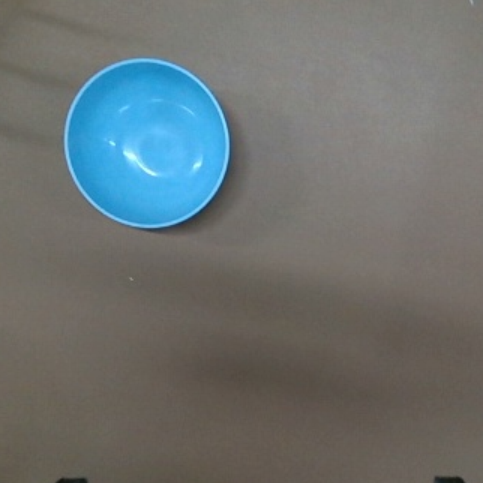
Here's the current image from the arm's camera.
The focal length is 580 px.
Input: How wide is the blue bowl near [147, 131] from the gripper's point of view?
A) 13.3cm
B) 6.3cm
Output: A) 13.3cm
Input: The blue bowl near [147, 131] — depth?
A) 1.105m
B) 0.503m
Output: B) 0.503m
